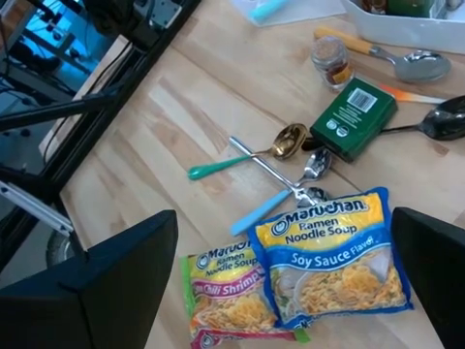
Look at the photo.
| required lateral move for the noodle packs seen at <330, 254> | Right |
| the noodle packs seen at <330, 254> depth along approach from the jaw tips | 15 cm |
